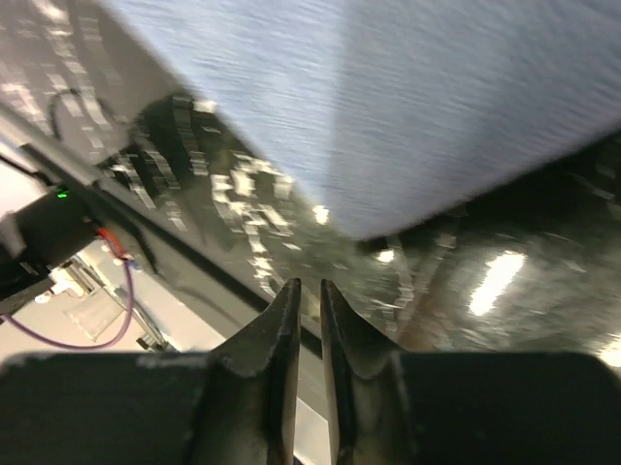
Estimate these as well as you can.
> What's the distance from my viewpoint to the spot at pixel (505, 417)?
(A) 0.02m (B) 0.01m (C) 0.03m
C
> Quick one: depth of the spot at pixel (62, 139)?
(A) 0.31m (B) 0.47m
A
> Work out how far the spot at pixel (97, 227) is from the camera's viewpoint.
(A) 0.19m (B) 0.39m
B
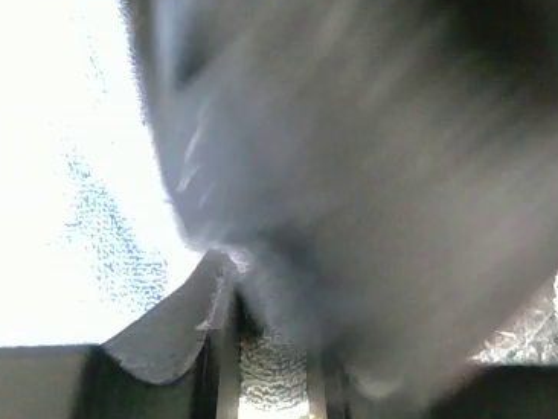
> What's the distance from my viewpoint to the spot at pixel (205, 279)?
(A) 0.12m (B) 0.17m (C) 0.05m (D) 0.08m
A
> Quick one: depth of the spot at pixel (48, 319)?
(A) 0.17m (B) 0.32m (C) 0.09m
A
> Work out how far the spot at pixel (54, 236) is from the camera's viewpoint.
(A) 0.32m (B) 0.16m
B
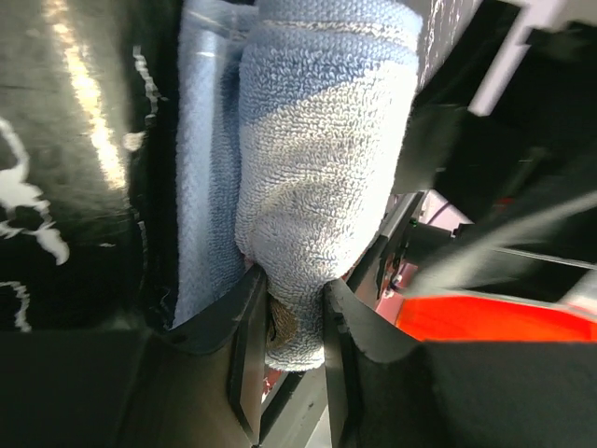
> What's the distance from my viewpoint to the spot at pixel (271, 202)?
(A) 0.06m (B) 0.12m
B
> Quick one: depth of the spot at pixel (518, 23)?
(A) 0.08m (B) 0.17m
B
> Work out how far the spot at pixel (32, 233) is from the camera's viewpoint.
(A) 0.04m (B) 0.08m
B
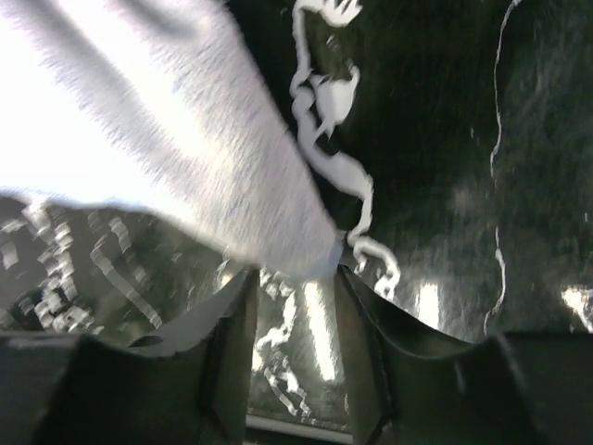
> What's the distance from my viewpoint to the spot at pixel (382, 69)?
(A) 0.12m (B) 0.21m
A
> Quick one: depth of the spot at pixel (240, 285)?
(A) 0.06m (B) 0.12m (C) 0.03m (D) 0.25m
B
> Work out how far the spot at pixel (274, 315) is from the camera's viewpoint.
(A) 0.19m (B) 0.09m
A
